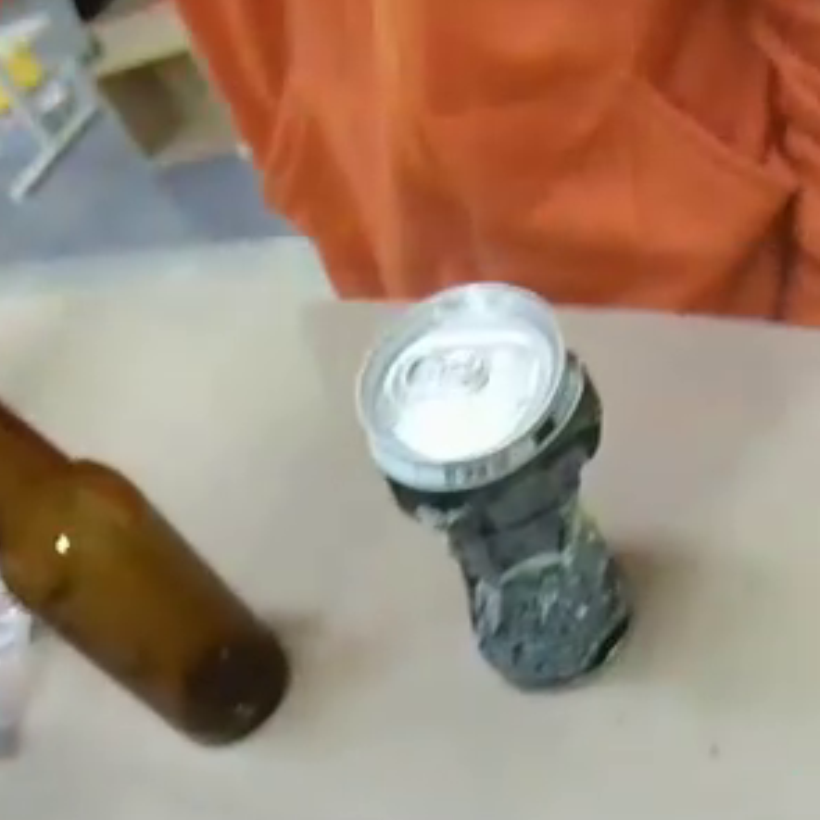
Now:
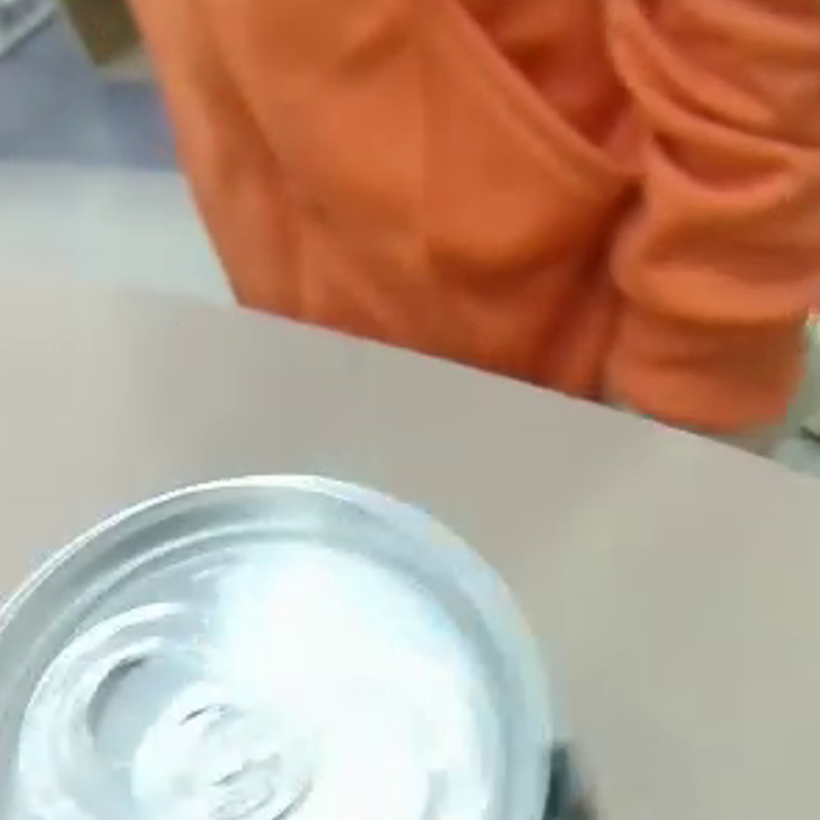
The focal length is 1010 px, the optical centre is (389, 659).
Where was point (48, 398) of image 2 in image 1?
[249, 376]
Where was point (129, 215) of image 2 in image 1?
[208, 284]
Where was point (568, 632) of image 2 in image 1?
[600, 432]
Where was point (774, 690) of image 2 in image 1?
[723, 437]
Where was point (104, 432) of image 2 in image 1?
[294, 387]
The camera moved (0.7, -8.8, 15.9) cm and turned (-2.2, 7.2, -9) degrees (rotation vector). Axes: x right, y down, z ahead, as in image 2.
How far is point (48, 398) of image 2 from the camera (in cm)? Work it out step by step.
In image 1: (249, 376)
Lens distortion: too large to triangulate
Depth by eye ≈ 31.5 cm
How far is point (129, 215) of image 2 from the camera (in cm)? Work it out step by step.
In image 1: (208, 284)
Lens distortion: too large to triangulate
Depth by eye ≈ 190.0 cm
